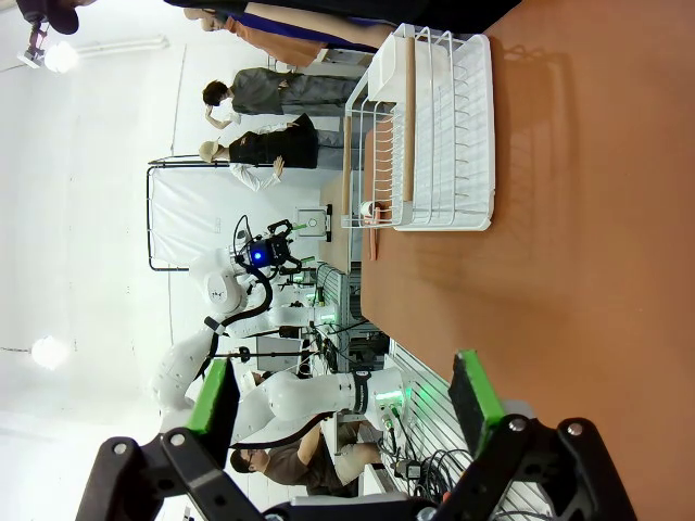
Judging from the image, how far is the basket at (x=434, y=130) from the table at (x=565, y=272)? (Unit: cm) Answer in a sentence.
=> Measured in 3D, the distance from the basket at (x=434, y=130) to the table at (x=565, y=272) is 43 cm.
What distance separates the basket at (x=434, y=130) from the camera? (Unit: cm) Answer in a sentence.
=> The camera sees the basket at (x=434, y=130) at a depth of 73 cm.
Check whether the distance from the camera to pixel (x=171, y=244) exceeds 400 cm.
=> Nope.
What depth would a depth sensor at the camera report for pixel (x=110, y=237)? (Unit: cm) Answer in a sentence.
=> The range from the camera to pixel (x=110, y=237) is 293 cm.
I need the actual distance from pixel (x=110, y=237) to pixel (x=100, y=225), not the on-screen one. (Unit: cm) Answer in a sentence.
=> Pixel (x=100, y=225) lies at a distance from pixel (x=110, y=237) of about 14 cm.
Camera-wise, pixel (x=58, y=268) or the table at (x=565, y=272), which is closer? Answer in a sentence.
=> When pixel (x=58, y=268) and the table at (x=565, y=272) are compared by distance to the camera, the closer is the table at (x=565, y=272).
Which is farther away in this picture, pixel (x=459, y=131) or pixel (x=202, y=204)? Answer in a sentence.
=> Of pixel (x=459, y=131) and pixel (x=202, y=204), the one with the larger depth is pixel (x=202, y=204).
